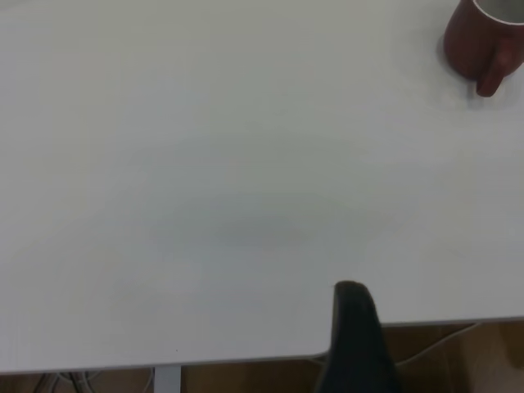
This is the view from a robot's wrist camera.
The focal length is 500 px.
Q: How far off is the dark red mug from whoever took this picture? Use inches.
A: 20.6 inches
